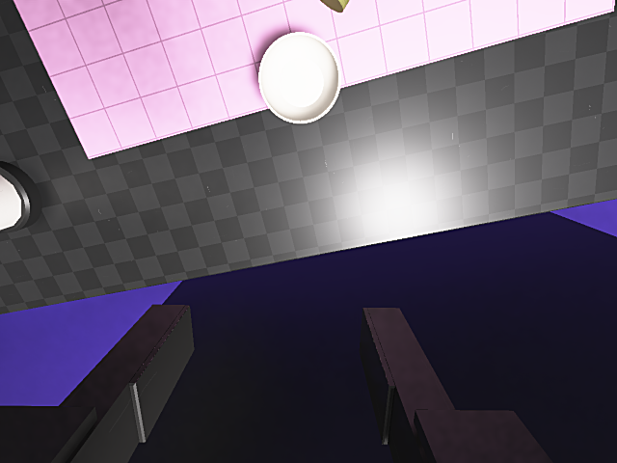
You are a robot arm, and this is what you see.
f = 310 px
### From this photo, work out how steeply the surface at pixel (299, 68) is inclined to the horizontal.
0 degrees

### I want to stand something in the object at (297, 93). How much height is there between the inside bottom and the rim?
2.4 centimeters

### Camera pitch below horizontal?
71 degrees

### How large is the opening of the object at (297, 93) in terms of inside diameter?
8.1 centimeters

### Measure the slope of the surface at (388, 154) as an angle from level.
0 degrees

